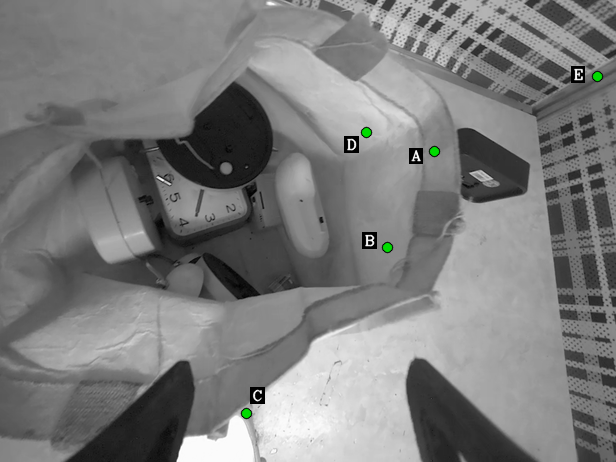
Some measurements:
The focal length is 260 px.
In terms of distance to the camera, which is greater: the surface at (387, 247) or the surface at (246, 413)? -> The surface at (246, 413).
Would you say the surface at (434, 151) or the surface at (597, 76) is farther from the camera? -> The surface at (597, 76).
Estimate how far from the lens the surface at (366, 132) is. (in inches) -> Roughly 9.5 inches.
